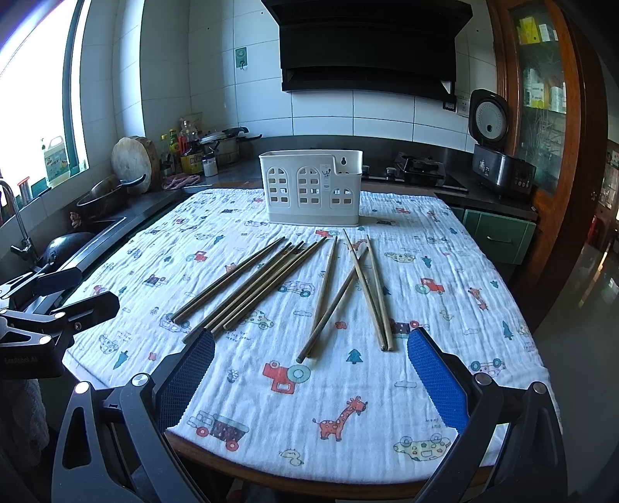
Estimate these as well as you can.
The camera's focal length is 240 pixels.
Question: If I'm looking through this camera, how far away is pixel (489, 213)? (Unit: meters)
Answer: Around 0.699m

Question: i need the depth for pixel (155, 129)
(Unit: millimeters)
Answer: Around 913mm

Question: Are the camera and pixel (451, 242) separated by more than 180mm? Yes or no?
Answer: Yes

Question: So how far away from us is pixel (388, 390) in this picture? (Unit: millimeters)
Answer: Around 191mm

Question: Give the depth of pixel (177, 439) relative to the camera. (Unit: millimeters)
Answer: Around 148mm

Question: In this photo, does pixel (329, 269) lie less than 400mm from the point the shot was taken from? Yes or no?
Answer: Yes

